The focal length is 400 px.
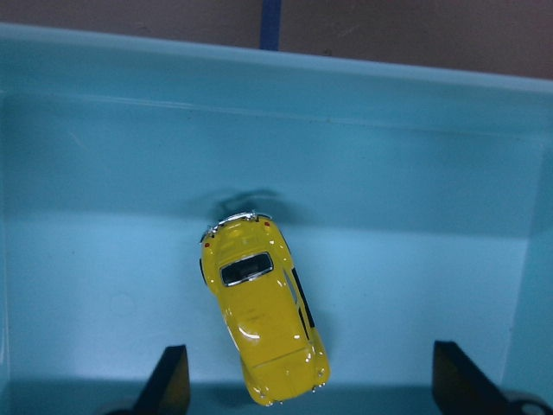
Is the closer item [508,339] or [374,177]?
[374,177]

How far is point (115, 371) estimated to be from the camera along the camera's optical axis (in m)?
0.231

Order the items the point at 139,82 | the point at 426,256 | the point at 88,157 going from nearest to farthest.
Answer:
the point at 139,82 → the point at 88,157 → the point at 426,256

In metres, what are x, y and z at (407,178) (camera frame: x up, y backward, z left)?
(0.015, -0.226, -0.071)

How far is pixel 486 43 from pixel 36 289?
287 millimetres

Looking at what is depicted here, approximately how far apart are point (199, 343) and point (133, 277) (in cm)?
5.4

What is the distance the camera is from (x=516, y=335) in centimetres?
24.6

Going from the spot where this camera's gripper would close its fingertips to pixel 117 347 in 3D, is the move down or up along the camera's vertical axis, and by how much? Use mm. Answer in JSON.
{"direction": "down", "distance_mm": 22}

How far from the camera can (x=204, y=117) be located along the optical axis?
8.31 inches

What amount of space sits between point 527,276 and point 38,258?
28.2 centimetres

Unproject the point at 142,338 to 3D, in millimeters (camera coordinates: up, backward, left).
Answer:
(-77, -230, 80)

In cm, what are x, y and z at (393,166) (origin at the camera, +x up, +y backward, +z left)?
(2.2, -22.4, -6.3)

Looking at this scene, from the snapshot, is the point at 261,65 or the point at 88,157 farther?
the point at 88,157

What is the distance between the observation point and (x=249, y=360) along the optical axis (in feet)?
0.652

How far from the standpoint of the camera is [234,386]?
0.239 meters

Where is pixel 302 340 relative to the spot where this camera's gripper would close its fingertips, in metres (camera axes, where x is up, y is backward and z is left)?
(-0.008, -0.040, 0.000)

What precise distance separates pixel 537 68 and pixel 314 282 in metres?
0.178

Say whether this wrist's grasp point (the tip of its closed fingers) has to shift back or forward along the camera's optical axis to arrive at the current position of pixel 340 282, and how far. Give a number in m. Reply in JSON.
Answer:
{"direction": "forward", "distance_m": 0.075}

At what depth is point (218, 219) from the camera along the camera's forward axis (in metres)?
0.222

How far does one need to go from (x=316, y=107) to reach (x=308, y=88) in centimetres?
4.1

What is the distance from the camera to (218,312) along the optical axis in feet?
0.760

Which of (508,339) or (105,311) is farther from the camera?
(508,339)

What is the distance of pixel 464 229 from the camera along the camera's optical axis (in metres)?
0.235

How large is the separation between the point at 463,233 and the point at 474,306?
0.155ft

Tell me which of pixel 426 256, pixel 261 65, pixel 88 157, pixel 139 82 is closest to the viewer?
pixel 261 65

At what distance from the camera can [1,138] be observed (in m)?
0.205

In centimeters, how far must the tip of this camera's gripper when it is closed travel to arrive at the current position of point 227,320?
5.2
